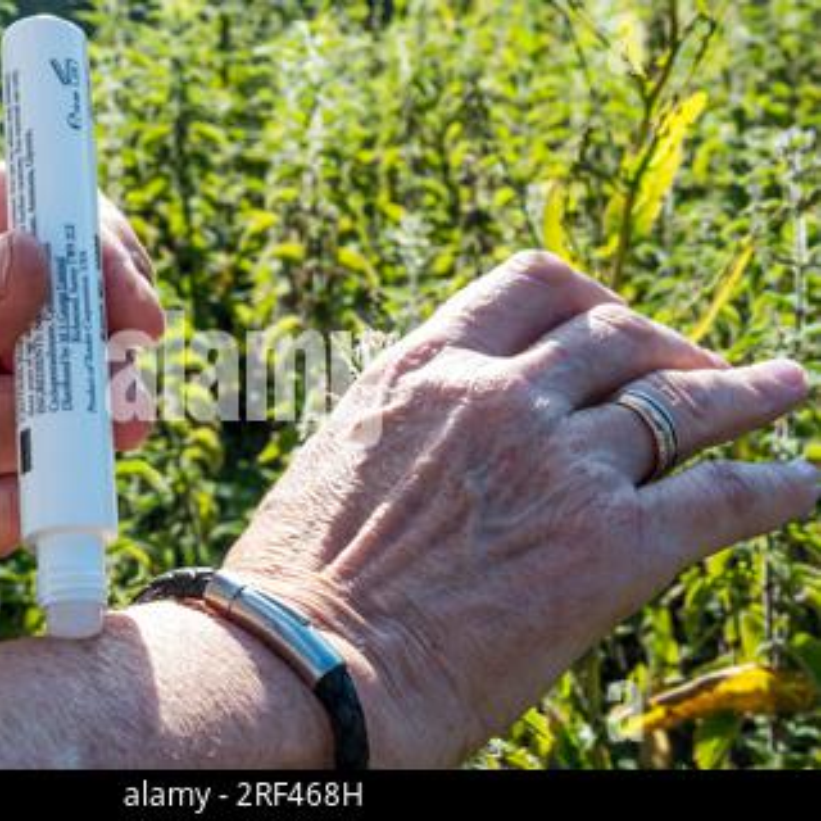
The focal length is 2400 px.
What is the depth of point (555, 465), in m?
0.51
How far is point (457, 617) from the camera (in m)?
0.49
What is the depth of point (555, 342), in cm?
52.3
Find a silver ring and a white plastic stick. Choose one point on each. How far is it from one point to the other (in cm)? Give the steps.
Silver ring: at (655, 427), depth ~ 51.2 cm
White plastic stick: at (65, 324), depth ~ 49.7 cm
Offset in the image plane ~ 12.7 cm
Depth offset = 51.2 - 49.7 = 1.5 cm
Total distance = sqrt(offset in the image plane**2 + depth offset**2) = sqrt(12.7**2 + 1.5**2) = 12.8 cm
